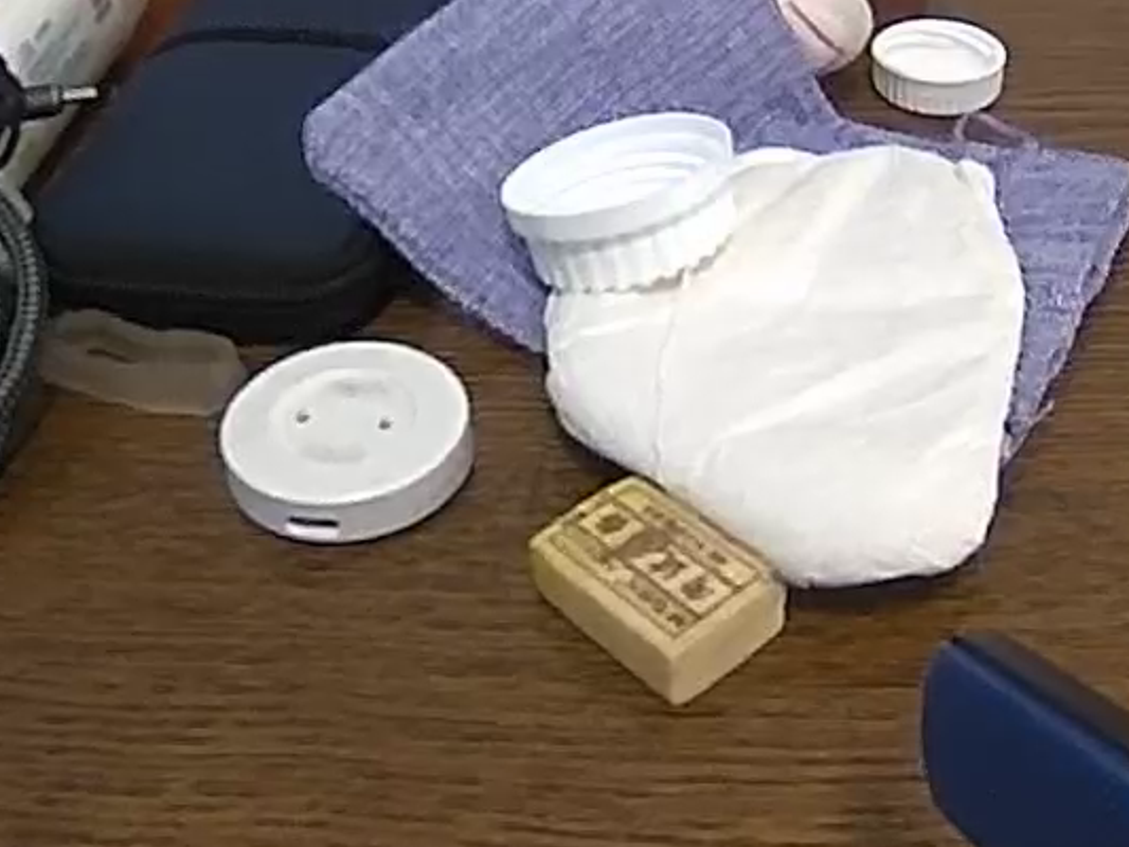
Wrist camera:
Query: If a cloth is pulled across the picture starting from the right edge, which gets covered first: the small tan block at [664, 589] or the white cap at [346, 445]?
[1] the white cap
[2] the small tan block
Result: 2
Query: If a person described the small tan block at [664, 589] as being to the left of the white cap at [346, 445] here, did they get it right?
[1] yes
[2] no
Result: 2
